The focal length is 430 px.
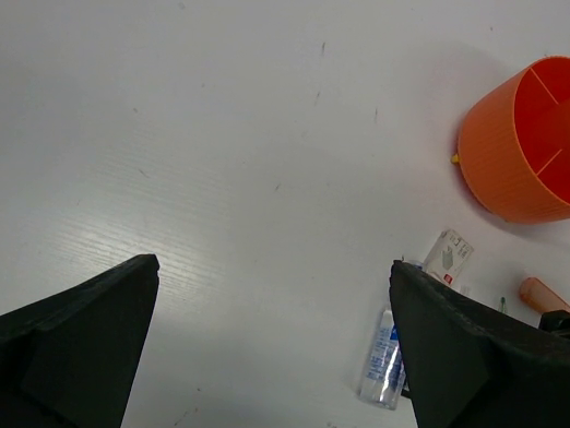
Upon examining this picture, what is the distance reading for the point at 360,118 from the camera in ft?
1.42

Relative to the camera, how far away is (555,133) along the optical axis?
0.37 m

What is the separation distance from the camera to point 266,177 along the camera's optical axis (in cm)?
39.1

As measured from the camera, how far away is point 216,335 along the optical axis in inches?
13.82

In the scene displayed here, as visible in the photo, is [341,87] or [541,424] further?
[341,87]

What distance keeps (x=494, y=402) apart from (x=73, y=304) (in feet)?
0.29

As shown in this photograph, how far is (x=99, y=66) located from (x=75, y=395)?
34.3 centimetres

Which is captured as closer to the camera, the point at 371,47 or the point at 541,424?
the point at 541,424

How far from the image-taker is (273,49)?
1.378 feet

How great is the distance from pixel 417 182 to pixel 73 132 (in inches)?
12.63

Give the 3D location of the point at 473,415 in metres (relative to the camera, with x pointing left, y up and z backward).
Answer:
(-0.036, -0.039, -0.081)

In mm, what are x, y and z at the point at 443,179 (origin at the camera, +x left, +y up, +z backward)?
(-165, 36, -444)

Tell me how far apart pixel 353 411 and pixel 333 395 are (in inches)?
0.89

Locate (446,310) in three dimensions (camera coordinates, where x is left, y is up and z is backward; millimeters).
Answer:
(-36, -22, -96)

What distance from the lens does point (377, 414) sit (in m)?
0.37

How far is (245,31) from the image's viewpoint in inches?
16.37

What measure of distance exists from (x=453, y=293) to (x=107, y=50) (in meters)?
0.37

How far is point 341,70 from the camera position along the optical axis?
1.433ft

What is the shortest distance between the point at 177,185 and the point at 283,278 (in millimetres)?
122

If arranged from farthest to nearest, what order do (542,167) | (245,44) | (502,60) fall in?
(502,60) > (245,44) > (542,167)

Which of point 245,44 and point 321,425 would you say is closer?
point 321,425

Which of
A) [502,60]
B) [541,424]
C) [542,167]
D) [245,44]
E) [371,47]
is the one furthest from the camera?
[502,60]

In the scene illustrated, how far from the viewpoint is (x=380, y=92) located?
1.458 feet
